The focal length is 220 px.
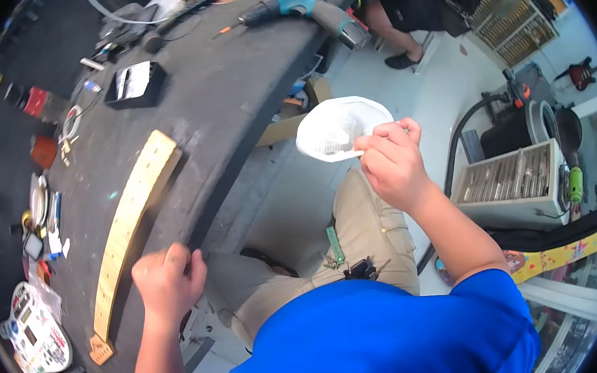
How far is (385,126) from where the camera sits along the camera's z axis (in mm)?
278

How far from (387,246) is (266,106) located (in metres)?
0.387

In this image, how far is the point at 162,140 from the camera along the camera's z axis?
0.268 metres

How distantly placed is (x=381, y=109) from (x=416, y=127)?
0.057m

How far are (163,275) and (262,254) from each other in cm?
75.1

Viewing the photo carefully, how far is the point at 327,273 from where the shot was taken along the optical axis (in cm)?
47.7

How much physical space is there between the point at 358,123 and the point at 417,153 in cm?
13.1

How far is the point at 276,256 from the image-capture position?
100.8cm

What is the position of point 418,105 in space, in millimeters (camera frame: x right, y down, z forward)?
(756, -511, 1158)

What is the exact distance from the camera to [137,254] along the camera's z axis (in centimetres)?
27.3

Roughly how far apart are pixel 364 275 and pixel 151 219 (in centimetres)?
43.5

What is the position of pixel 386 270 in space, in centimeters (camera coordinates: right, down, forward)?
(20.4, 19.4, 44.7)

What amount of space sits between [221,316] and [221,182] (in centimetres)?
39.4

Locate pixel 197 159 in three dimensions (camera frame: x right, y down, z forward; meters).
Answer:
(-0.150, -0.041, 0.296)

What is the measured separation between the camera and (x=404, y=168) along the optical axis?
0.855 feet

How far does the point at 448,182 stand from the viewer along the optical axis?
1.034m

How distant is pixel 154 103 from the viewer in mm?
307

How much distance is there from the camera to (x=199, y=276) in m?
0.272
